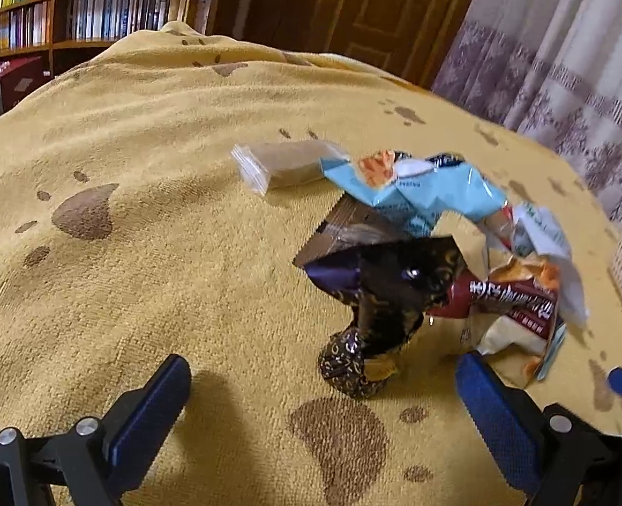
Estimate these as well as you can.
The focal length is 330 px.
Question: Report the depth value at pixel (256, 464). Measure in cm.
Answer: It's roughly 9.9cm from the lens.

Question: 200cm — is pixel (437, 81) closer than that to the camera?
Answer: yes

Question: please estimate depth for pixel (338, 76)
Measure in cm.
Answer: 37.3cm.

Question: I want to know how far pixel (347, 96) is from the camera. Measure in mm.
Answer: It's roughly 346mm from the lens.

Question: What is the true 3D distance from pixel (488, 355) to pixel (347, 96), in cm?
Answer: Straight line: 30.8cm.

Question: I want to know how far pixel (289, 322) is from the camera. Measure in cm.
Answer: Its depth is about 14.3cm.

